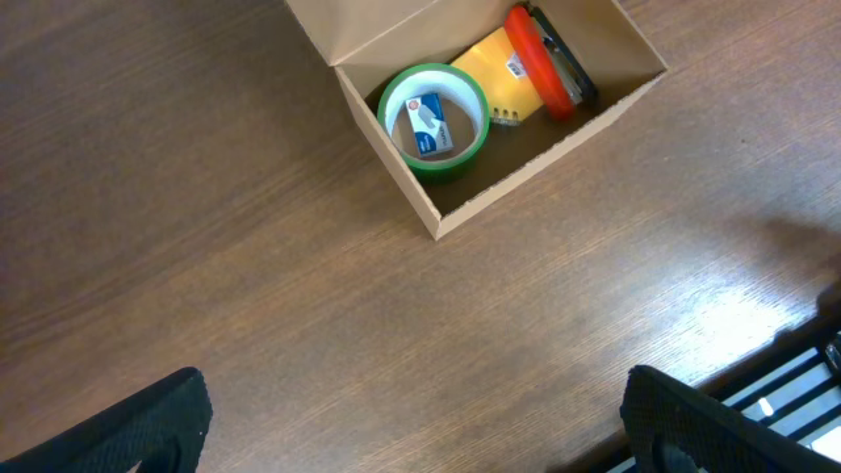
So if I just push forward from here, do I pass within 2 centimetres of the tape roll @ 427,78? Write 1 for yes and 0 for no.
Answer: 0
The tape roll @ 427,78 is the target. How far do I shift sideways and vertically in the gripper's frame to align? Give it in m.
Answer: Move 0.005 metres to the right and 0.035 metres up.
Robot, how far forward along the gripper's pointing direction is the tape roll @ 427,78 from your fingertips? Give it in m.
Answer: 0.306 metres or so.
